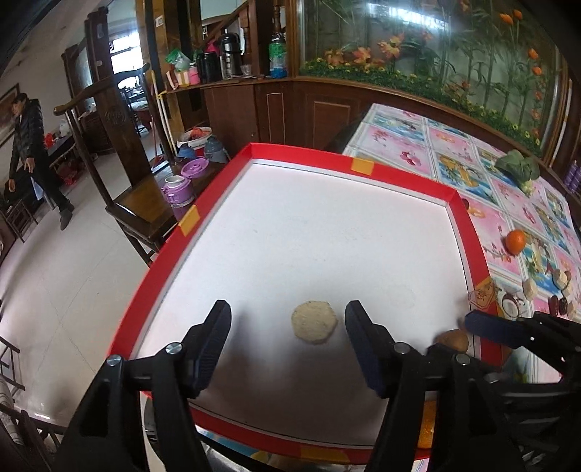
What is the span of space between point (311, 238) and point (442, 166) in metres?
0.319

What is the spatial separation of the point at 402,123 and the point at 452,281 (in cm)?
45.3

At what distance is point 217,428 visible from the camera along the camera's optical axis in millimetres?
84

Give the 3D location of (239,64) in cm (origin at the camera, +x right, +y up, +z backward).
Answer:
(-36.4, 134.0, -122.6)

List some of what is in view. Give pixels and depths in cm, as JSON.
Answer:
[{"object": "pale round biscuit", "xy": [313, 321], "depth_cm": 12.6}]

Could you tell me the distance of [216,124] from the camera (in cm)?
140.4

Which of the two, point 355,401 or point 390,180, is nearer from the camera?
point 355,401

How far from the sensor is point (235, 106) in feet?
4.038

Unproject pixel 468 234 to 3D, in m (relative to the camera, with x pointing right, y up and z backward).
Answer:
(0.188, 0.012, -0.178)

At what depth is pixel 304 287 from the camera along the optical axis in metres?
0.159

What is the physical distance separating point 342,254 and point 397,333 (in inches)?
3.03

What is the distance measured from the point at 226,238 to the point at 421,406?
17.8cm

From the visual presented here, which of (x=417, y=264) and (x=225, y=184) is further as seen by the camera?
(x=225, y=184)

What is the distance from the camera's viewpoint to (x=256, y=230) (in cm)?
19.3

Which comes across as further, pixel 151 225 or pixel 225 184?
pixel 151 225

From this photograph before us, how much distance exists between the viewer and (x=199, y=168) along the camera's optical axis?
1.413 ft

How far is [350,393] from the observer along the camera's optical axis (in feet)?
0.367

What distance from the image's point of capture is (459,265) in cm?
17.5
